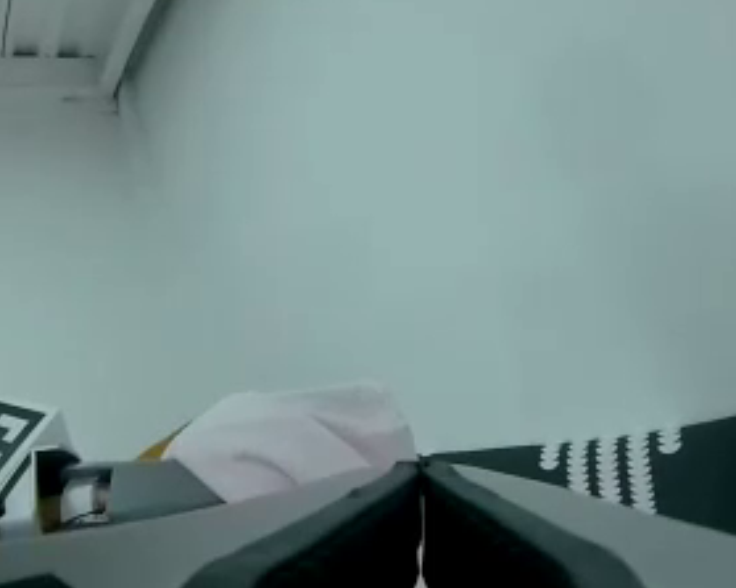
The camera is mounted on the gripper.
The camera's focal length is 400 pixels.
I'd like to know the distance between point (652, 420) and point (600, 399). In cm, please. No need to be exact. Reply in plain English.
Roughly 12 cm in a straight line.
By what amount is point (275, 19) deeper than point (613, 383)? In cm, please. No need to be exact. Reply in plain English.
Just about 40 cm.
Please report the distance between the lens and point (370, 127). In cm, please. No need to be exact. Reply in plain English.
97 cm, roughly.
distance from camera to point (600, 399)? In cm, please. No need to be exact. Reply in plain English.
Point (600, 399) sits about 74 cm away.
When you look at this photo, can you tell me which of the two, point (652, 420) or point (217, 230), is positioned farther away from the camera that took it? Reply in plain English.
Looks like point (217, 230).
